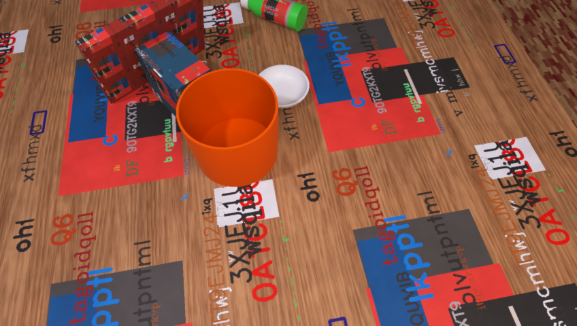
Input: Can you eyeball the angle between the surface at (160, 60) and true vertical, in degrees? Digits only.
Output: 90
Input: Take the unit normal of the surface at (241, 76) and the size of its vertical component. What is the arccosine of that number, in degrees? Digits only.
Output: 89
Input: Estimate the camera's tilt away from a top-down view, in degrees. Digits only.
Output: 30
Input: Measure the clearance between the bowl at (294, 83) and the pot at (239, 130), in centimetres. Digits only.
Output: 2.1
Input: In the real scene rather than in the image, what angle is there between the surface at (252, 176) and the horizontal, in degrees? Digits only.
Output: 87
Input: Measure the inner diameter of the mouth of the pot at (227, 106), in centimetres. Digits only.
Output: 11.4
